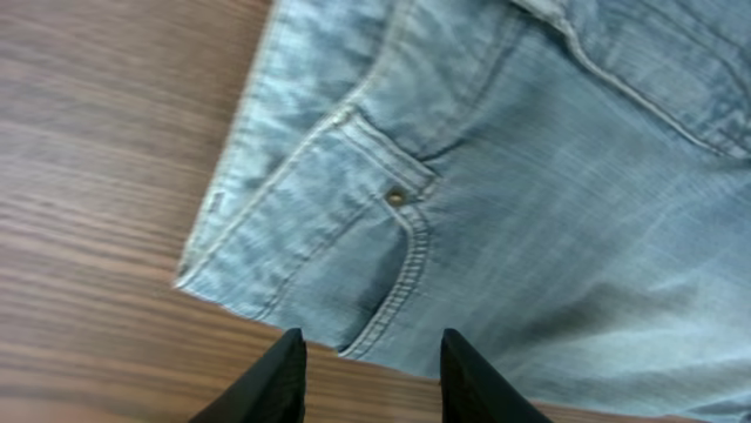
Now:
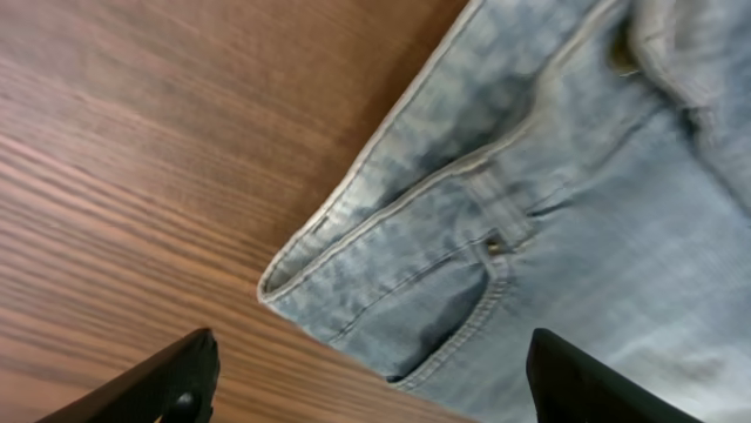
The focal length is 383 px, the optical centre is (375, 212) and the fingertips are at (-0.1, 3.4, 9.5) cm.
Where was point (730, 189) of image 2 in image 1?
[632, 101]
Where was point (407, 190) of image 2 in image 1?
[289, 153]
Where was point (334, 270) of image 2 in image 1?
[240, 244]
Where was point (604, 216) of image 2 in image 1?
[506, 149]
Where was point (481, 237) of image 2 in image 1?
[381, 190]
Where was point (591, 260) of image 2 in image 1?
[509, 197]
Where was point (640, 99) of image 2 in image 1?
[501, 21]
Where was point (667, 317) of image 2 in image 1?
[615, 248]
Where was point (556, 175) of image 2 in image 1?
[435, 113]
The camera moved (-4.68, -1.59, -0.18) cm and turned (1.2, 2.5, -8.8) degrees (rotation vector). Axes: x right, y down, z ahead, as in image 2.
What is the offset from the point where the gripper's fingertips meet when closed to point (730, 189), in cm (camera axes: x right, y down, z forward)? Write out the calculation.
Same point in image 1: (632, 101)
Lens distortion: small
With the camera's turn undone = (632, 101) rotated by (-1.2, -2.5, 8.8) degrees = (620, 151)
Parallax in x = 620 - 730 = -110 px
Pixels from centre = 620 - 375 = 245 px
Depth = (focal length · move right - pixels from centre · move ahead) / parallax = (383 · (-4.68) - 245 · (-0.18)) / (-110) = (-1792.44 - (-44.1)) / (-110) = -1748.34 / (-110) = 15.9 cm
Right of the camera ≈ 15.0 cm
Down from the camera ≈ -1.0 cm
Offset = (right, down, depth) - fingertips = (15.0, -1.0, 15.9) - (-0.1, 3.4, 9.5) = (15.1, -4.4, 6.4) cm
Would closing now pinch that exact spot? no
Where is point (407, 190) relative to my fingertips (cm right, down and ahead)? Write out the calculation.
Same point in image 1: (289, 153)
Lens distortion: small
With the camera's turn undone = (289, 153) rotated by (-1.2, -2.5, 8.8) degrees = (281, 147)
Parallax in x = 281 - 407 = -126 px
Pixels from centre = 281 - 375 = -94 px
Depth = (focal length · move right - pixels from centre · move ahead) / parallax = (383 · (-4.68) - (-94) · (-0.18)) / (-126) = (-1792.44 - 16.92) / (-126) = -1809.36 / (-126) = 14.4 cm
Right of the camera = (x - centre x) · depth / focal length = (407 - 375) · 14.4 / 383 = 1.2 cm
Down from the camera = (y - centre y) · depth / focal length = (190 - 212) · 14.4 / 383 = -0.8 cm
Offset = (right, down, depth) - fingertips = (1.2, -0.8, 14.4) - (-0.1, 3.4, 9.5) = (1.3, -4.2, 4.9) cm
Would closing now pinch that exact spot? no
